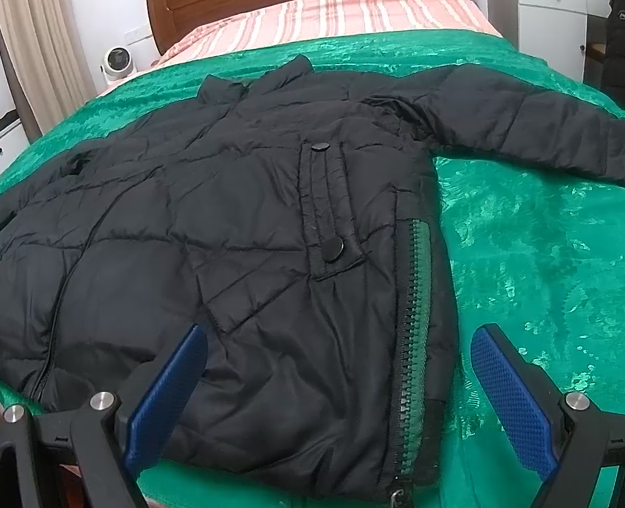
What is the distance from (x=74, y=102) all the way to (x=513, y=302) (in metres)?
3.002

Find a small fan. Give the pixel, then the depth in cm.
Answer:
(118, 62), 197.3 cm

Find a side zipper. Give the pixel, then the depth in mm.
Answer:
[413,322], 149 mm

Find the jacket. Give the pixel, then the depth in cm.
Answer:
[217,248], 21.8 cm

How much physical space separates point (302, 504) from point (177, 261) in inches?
6.25

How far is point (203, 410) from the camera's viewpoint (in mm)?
144

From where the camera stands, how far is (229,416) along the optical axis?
139mm

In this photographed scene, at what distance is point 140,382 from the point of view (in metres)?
0.076

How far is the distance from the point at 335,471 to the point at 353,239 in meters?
0.122

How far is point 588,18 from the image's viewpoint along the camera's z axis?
104.3 cm

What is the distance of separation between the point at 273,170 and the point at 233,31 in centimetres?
161.4

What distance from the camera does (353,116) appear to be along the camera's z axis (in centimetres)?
31.6

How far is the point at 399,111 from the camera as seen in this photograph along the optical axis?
0.324 m

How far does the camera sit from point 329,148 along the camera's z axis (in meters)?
0.276

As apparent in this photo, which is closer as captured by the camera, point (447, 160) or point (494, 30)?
point (447, 160)

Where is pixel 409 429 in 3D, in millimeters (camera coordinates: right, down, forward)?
(37, 70, 123)

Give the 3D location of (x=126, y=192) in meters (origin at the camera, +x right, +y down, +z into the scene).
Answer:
(-0.172, -0.053, 0.289)

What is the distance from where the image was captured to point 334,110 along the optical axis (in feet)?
1.098

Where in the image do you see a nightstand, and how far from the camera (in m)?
[555,6], 1.068 m

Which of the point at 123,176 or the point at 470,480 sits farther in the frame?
the point at 123,176

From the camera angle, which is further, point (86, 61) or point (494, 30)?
point (86, 61)
